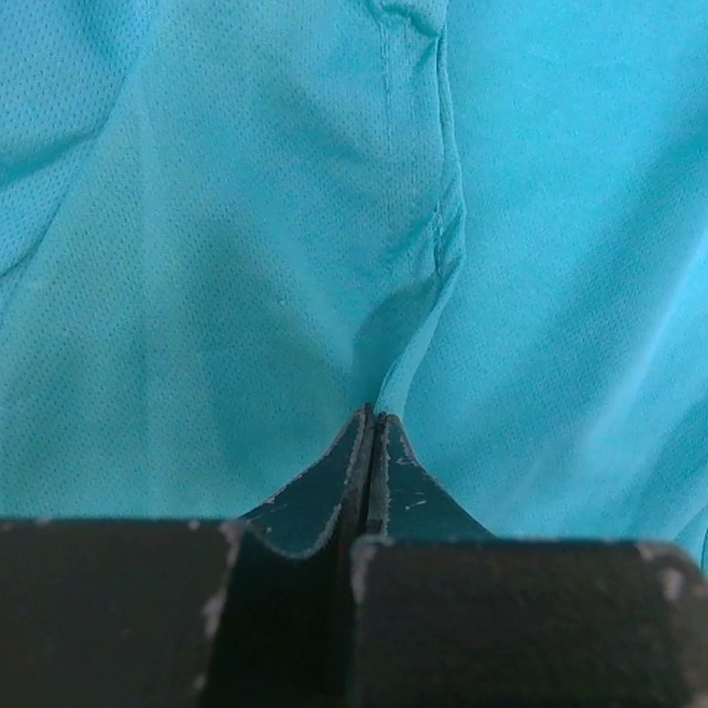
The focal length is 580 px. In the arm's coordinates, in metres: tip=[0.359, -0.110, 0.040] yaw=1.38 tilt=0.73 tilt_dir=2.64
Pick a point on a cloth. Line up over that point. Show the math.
Cloth: at (567, 232)
Where the gripper would land: (365, 407)
Gap right in the image ≈ 0.065 m
Gap up in the image ≈ 0.050 m
Image right, in the arm's axes = (cos(yaw), sin(yaw)) = (cos(1.38), sin(1.38)) = (0.190, 0.982)
Image up, in the arm's axes = (-sin(yaw), cos(yaw)) = (-0.982, 0.190)
Move = gap right × image right + gap up × image up = 0.065 × (0.190, 0.982) + 0.050 × (-0.982, 0.190) = (-0.037, 0.073) m
New position = tip + move = (0.359, -0.110) + (-0.037, 0.073) = (0.322, -0.037) m
Length of the move = √((-0.037)² + 0.073²) = 0.082 m
Lined up before the move (within 0.02 m)? 0.082 ≥ 0.02, so no
